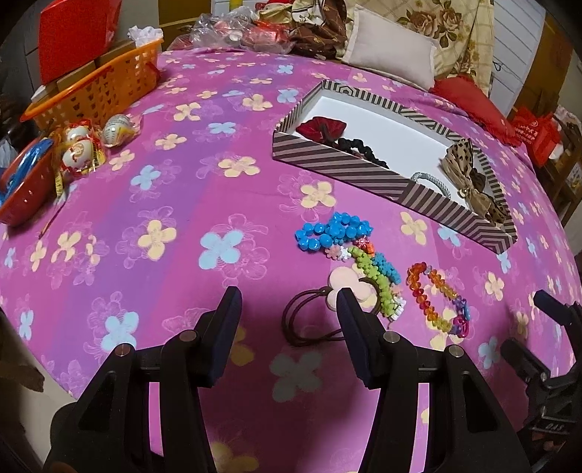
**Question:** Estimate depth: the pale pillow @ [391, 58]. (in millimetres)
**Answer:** 639 millimetres.

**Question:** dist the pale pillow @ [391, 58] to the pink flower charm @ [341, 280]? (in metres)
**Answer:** 0.945 metres.

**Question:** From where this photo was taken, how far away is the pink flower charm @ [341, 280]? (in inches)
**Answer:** 6.7 inches.

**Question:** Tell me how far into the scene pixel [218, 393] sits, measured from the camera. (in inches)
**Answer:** 4.7 inches.

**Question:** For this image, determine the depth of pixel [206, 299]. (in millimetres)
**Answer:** 156 millimetres.

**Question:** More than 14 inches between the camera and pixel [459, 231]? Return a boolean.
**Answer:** False

